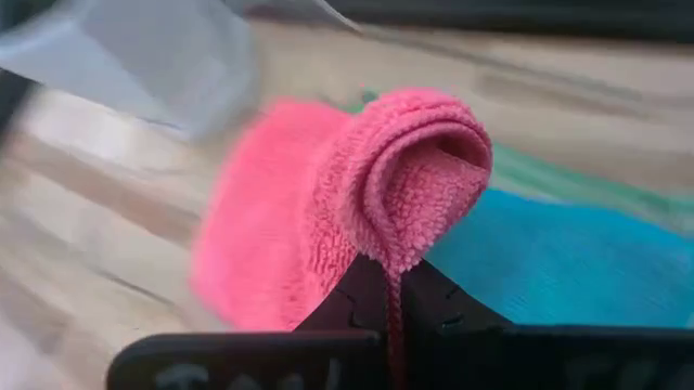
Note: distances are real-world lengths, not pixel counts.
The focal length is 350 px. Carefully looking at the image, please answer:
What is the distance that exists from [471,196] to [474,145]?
14mm

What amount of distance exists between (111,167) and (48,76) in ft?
0.451

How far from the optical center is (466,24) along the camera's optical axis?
25.7cm

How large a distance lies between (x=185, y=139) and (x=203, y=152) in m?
0.029

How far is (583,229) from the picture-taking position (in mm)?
188

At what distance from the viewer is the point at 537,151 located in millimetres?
211

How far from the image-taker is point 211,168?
0.299 m

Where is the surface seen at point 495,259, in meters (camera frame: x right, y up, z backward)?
(0.082, -0.036, -0.198)

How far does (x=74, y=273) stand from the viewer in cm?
31.4

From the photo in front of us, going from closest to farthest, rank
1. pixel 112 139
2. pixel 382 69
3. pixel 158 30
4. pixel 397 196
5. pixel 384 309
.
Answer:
pixel 384 309 < pixel 397 196 < pixel 158 30 < pixel 382 69 < pixel 112 139

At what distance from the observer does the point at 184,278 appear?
0.889 feet

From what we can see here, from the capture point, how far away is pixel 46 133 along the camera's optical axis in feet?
1.325

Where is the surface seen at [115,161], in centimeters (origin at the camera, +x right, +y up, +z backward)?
(-23.2, 3.4, -34.5)

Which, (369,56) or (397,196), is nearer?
(397,196)

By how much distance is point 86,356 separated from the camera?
0.915ft

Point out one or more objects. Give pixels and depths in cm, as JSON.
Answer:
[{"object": "turquoise towel", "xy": [564, 260], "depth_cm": 18.7}]

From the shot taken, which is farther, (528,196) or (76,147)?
(76,147)

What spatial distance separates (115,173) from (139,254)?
0.097m
